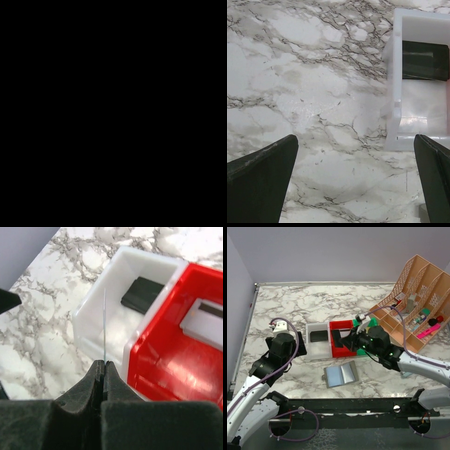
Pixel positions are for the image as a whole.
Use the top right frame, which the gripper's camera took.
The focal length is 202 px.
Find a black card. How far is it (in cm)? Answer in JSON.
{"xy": [425, 60], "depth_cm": 31.4}
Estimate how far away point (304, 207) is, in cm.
28.4
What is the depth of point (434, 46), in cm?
31.8
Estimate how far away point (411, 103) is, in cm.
32.0
